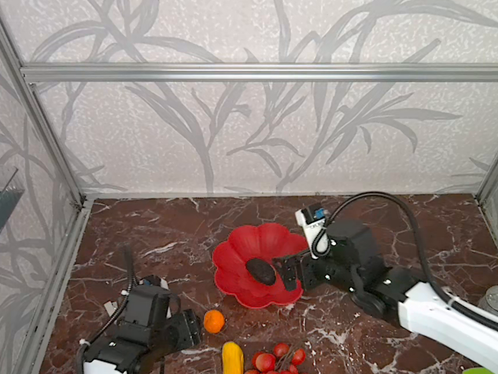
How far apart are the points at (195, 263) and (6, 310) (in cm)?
43.3
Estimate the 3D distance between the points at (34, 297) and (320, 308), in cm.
70.9
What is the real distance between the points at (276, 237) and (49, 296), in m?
0.59
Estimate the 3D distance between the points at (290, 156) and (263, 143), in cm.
8.6
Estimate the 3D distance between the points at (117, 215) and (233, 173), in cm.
34.6
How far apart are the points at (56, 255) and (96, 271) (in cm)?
17.7
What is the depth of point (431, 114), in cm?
108.0
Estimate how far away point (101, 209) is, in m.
1.22
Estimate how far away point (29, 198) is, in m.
1.04
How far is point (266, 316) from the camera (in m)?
0.99
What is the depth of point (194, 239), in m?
1.14
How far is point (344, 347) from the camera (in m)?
0.95
